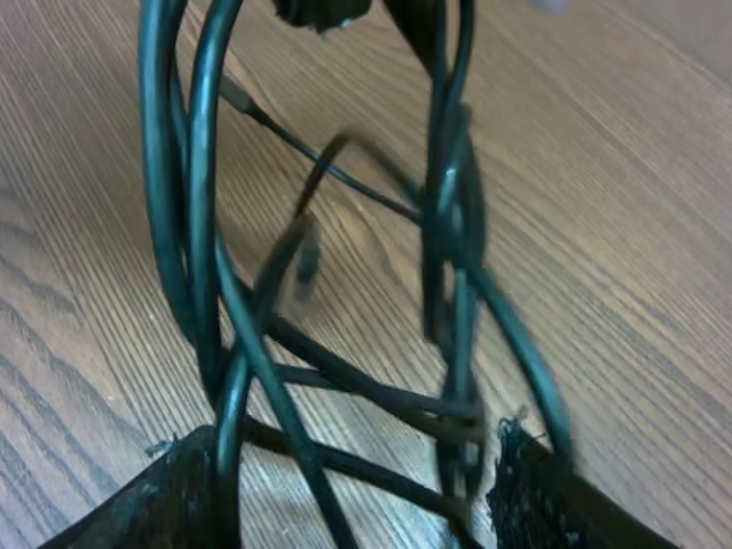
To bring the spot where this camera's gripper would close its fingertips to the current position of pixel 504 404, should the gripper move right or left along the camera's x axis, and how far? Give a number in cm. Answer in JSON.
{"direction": "right", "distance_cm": 7.2}

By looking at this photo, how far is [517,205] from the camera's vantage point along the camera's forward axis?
0.326m

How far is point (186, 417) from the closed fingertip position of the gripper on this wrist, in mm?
164

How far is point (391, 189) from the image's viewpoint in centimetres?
31.4

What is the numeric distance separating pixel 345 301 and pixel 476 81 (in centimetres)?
21.6

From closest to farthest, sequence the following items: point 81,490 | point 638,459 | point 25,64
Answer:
point 81,490 → point 638,459 → point 25,64

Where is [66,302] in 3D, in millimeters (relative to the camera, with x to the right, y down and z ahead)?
(-149, 14, 246)

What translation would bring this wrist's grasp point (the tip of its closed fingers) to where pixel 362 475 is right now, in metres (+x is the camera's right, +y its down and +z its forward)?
(-0.003, 0.060, 0.137)

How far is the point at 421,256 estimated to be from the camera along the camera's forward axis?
0.964 feet

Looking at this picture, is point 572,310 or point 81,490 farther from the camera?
point 572,310

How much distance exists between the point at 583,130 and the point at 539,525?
0.358 meters

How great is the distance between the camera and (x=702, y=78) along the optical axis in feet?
1.414

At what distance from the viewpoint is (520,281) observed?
0.977 ft

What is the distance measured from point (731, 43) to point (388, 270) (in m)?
0.387

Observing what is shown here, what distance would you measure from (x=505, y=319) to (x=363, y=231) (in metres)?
0.097

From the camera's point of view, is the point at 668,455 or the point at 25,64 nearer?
the point at 668,455

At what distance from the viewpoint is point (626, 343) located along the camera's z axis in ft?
0.950

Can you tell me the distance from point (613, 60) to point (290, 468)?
1.369 feet

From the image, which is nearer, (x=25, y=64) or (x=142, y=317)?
(x=142, y=317)

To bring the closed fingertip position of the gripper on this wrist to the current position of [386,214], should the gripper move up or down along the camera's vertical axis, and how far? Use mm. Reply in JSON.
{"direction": "up", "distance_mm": 71}

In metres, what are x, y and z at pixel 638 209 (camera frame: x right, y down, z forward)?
(0.191, -0.045, 0.342)

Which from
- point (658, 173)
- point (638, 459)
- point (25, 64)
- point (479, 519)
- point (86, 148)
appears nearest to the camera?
point (479, 519)

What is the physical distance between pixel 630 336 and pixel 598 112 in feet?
0.627

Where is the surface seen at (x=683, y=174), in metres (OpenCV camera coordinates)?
(0.240, -0.075, 0.367)

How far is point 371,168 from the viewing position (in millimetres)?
319

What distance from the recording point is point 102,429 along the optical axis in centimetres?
22.3

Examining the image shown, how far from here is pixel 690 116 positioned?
40.2 centimetres
